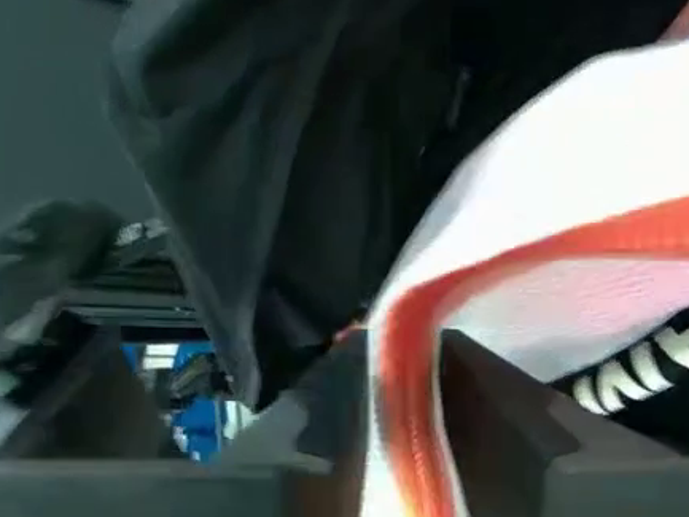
> In this picture, how far from the camera is the point at (441, 509)? Report lengths in inches. Leave out the unit.
3.7
> Need to know if the point at (3, 264) is further from the camera than the point at (312, 444).
yes
> Which one is less deep in the scene, the point at (48, 401) or the point at (444, 489)?
point at (444, 489)
> Along the viewing direction, how far away is the point at (271, 425)? Report lengths in inches. Leave out the unit.
2.6
> What distance separates the point at (673, 473) from the camera? Report lengths in inches. Leave out the unit.
1.5
